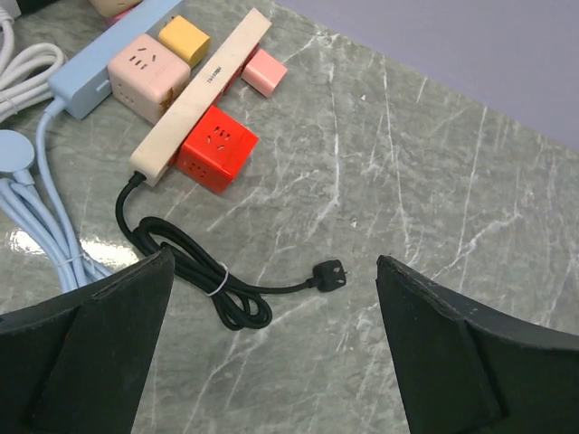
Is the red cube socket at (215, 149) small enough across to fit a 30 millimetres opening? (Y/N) N
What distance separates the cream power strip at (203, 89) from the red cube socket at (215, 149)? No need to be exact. I get 3 inches.
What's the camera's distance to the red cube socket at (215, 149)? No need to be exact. It's about 14 inches away.
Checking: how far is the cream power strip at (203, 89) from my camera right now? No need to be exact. It's about 14 inches away.
